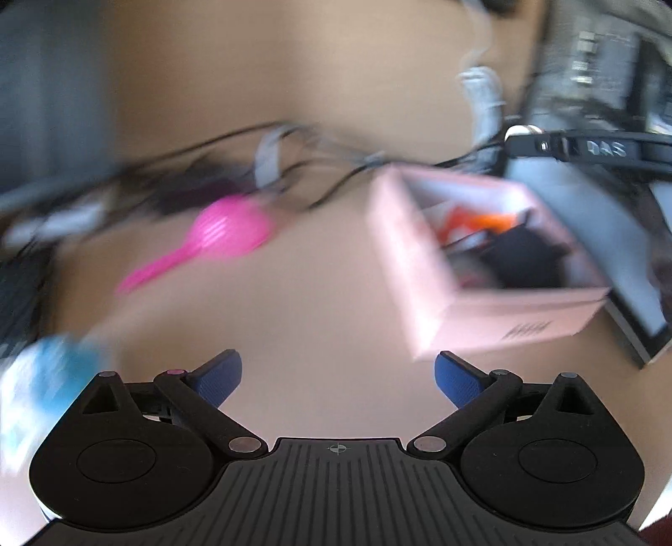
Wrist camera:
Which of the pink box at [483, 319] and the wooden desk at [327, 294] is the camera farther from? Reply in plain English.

Depth comparison of the pink box at [483, 319] and the wooden desk at [327, 294]: the farther is the wooden desk.

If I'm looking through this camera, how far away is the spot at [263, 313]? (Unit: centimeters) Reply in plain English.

Seen from the camera, the spot at [263, 313] lies at a depth of 25.7 centimeters.

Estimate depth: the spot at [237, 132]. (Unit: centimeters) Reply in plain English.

From the viewpoint of this photo, the spot at [237, 132] is 35.7 centimeters away.

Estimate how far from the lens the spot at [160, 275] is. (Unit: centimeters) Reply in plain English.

From where the picture was taken, the spot at [160, 275] is about 27.2 centimeters away.

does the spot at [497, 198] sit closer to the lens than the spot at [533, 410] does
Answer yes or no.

No.

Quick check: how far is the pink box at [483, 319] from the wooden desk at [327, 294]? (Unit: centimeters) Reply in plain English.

The real-world distance between the pink box at [483, 319] and the wooden desk at [327, 294] is approximately 13.5 centimeters.

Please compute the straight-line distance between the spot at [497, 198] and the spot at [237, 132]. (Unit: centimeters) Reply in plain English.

A string stretched from the spot at [497, 198] to the spot at [237, 132] would measure 34.7 centimeters.

